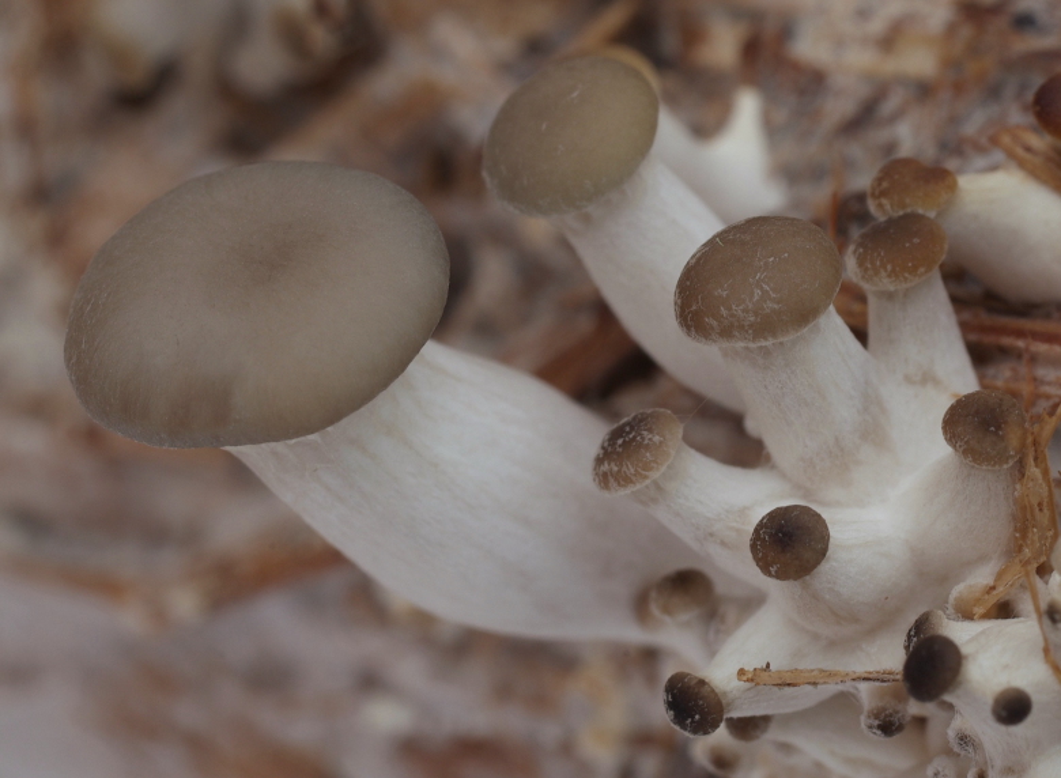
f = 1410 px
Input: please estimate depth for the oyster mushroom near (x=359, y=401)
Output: Close to 8.7 cm.
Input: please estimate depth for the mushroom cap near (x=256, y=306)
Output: Close to 8.7 cm.
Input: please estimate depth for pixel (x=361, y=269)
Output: Close to 8.9 cm.
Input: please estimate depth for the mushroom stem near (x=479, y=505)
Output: Close to 10.3 cm.
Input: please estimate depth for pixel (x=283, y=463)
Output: Close to 9.8 cm.
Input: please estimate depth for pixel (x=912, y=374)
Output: Close to 9.9 cm.
